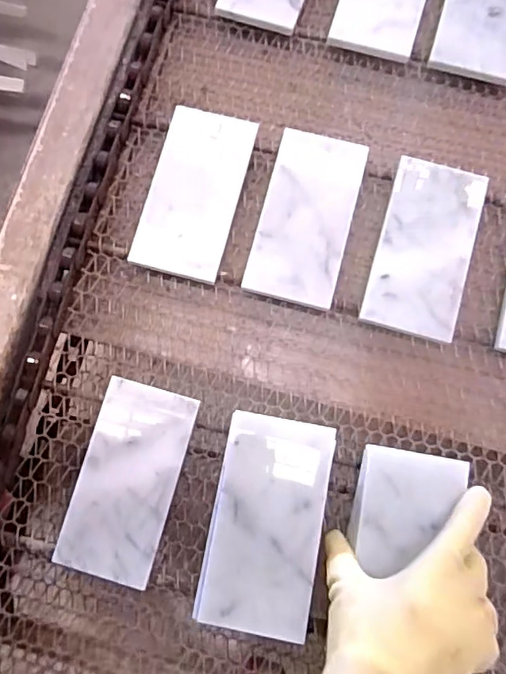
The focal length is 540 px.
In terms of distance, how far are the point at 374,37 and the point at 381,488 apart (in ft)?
1.370

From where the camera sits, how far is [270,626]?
39.2 centimetres

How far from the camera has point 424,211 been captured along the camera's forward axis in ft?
1.599

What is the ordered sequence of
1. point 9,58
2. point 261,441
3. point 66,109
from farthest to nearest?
point 9,58 → point 66,109 → point 261,441

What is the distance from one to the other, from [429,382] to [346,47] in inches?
13.01

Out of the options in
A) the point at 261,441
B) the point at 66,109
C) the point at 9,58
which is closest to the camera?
the point at 261,441

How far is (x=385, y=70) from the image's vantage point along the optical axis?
0.537 metres

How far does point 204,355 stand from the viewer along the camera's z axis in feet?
1.583

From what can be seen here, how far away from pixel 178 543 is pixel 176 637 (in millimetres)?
74

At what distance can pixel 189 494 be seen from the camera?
1.468 ft

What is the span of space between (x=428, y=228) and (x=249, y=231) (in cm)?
15.8

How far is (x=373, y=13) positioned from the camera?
1.740 ft

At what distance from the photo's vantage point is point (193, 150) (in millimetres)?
492

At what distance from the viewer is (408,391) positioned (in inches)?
19.14

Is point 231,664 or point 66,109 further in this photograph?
point 66,109

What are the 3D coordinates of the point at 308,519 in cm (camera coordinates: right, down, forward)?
(4.0, 13.8, 40.3)

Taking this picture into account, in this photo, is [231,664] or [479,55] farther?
[479,55]

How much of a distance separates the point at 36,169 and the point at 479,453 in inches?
18.54

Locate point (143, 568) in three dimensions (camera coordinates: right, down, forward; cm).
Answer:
(-8.9, 18.6, 42.3)

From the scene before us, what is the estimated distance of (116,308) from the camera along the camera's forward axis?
489mm

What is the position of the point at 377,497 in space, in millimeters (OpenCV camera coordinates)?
(92, 123, 412)

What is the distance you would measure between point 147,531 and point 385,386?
23.8 centimetres
